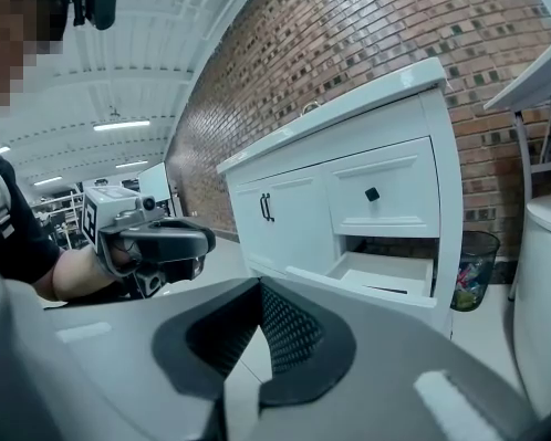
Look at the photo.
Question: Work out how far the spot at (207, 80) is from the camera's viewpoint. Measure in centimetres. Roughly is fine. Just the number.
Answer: 173

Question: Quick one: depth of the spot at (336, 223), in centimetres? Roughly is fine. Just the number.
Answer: 50

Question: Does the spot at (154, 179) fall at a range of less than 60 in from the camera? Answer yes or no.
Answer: No

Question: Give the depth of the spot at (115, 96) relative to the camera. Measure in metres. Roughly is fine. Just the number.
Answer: 1.76

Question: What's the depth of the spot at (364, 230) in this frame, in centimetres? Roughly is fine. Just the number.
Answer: 44

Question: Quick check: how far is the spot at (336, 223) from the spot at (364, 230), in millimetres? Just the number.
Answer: 87

